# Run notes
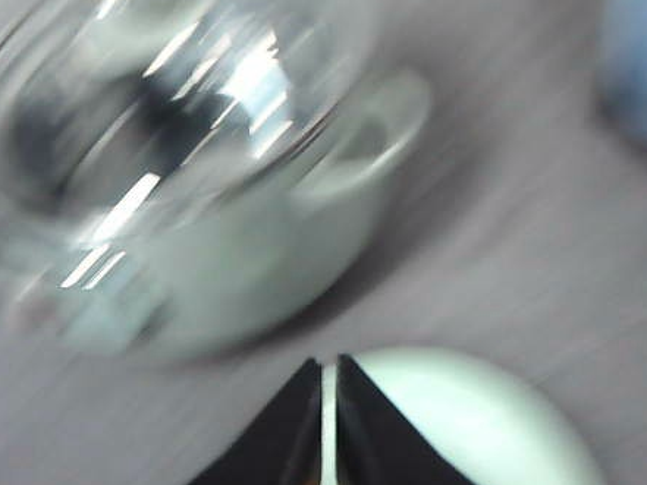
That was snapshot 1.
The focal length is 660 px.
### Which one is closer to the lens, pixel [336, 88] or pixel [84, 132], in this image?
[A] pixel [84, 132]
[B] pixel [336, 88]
B

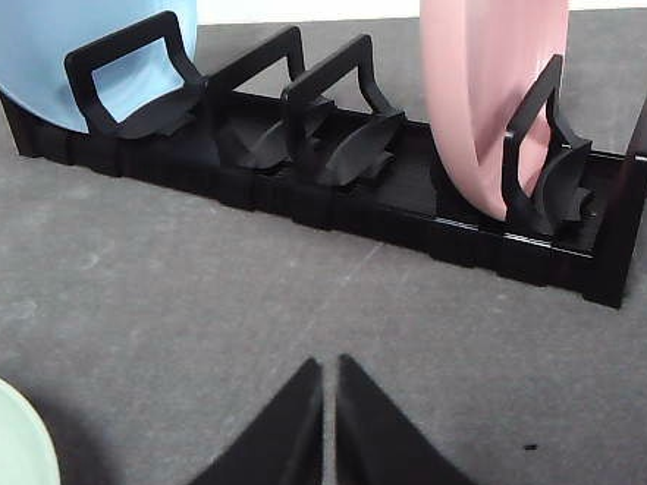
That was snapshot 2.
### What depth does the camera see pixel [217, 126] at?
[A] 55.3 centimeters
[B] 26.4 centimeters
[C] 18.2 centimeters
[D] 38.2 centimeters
D

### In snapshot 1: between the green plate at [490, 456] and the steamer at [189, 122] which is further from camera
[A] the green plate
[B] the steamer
B

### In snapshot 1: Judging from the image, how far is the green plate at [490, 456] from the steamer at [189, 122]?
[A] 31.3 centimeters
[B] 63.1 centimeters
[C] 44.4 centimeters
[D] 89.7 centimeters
A

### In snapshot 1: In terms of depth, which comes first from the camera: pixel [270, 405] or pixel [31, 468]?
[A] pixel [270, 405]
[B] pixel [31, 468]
A

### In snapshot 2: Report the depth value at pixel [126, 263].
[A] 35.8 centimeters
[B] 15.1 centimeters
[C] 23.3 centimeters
A

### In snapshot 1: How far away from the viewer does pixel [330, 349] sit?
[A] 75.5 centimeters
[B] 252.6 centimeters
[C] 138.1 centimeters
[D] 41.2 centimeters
D

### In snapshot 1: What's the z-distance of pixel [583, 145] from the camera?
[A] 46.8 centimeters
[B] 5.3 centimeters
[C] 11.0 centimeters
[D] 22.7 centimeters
A

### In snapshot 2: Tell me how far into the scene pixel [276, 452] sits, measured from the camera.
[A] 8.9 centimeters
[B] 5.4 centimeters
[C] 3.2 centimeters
A

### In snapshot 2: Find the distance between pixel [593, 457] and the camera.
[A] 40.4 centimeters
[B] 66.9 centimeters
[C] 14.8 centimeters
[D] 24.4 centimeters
D

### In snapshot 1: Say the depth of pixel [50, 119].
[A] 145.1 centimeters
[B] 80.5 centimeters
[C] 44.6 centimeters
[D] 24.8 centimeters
C

